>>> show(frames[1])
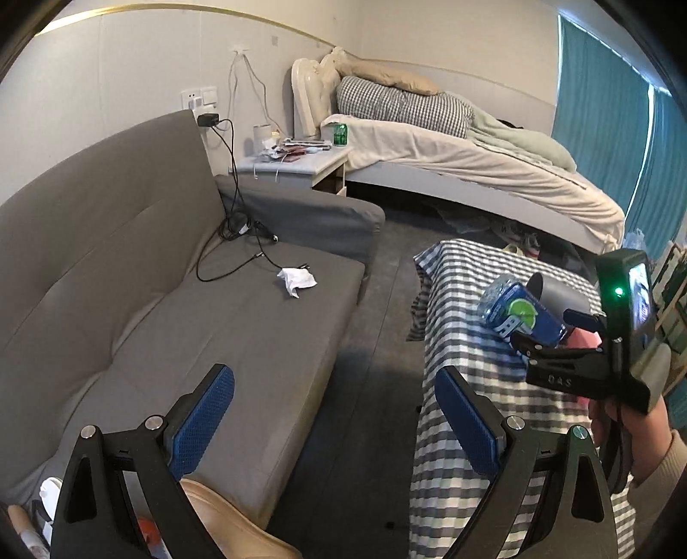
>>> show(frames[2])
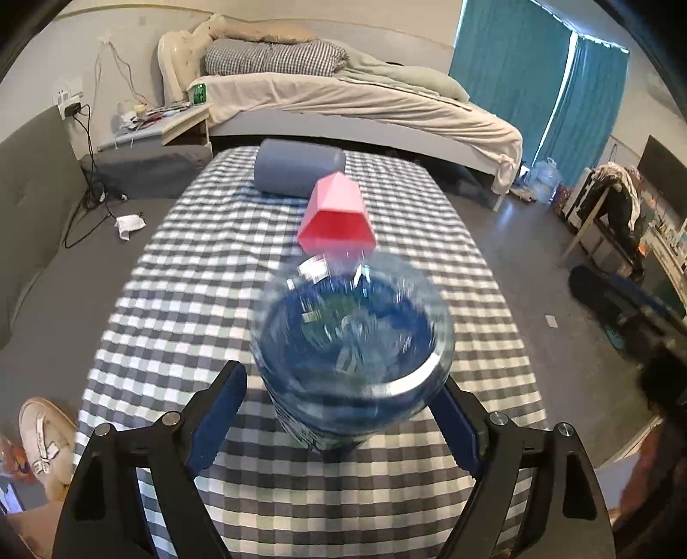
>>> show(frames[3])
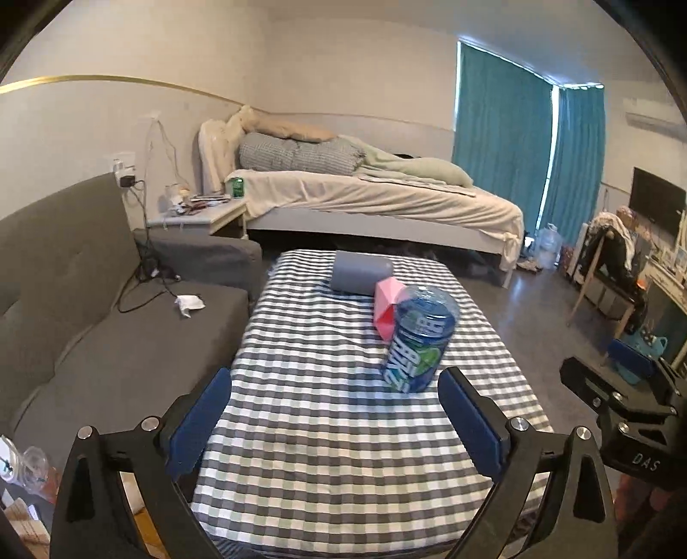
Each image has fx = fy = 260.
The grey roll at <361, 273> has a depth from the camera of 0.435 metres.
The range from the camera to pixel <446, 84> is 2.132 metres.
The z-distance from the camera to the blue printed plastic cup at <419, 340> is 0.245 metres.
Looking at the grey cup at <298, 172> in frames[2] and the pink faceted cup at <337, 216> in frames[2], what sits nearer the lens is the pink faceted cup.
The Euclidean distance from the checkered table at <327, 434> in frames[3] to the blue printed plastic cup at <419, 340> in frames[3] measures 0.130 metres.
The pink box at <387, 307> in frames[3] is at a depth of 0.344 metres.
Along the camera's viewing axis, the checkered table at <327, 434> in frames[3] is 0.234 metres out.
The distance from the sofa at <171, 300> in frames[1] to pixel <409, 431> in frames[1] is 0.765 metres.
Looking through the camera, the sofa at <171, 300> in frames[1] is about 0.598 metres away.
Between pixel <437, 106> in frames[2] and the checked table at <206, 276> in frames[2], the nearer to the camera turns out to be the checked table at <206, 276> in frames[2].
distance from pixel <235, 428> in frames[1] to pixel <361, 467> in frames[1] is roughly 0.418 metres
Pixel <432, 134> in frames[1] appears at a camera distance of 1.127 metres.
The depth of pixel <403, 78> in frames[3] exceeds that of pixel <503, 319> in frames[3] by 0.836 metres.
